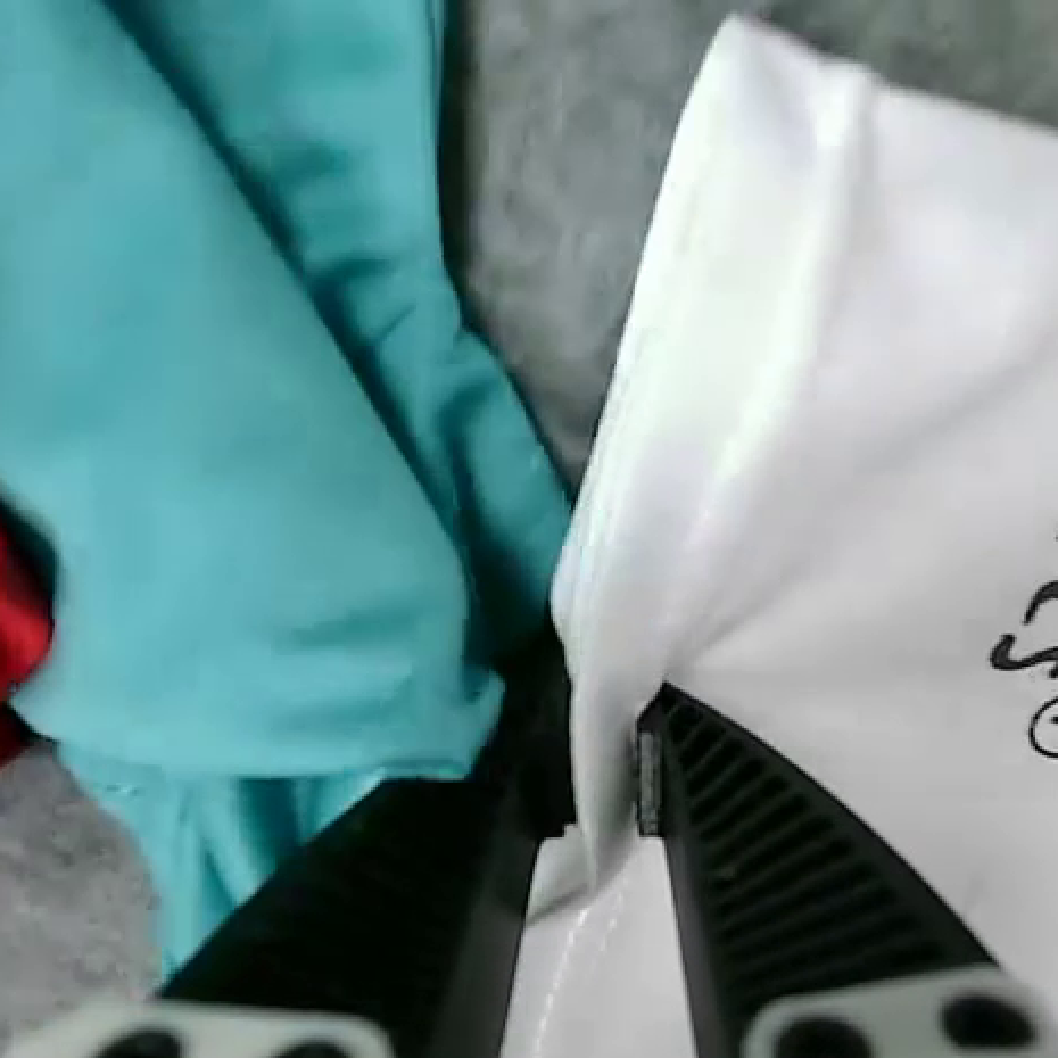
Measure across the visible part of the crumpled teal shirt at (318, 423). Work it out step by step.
Physical size ≈ 5.7 cm
Endpoints: (1, 500), (507, 378)
Apparent size = √((507 - 1)² + (500 - 378)²) = 520 px
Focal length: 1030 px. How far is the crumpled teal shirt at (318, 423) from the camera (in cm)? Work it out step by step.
Distance from the camera = focal length · physical size / apparent size = 1030 · 5.7 / 520 = 11.3 cm
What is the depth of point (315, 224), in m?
0.12
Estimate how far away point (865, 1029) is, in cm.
7.3
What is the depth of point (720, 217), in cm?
12.0
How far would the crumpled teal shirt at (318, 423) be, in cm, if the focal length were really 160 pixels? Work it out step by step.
Distance from the camera = focal length · physical size / apparent size = 160 · 5.7 / 520 = 1.8 cm
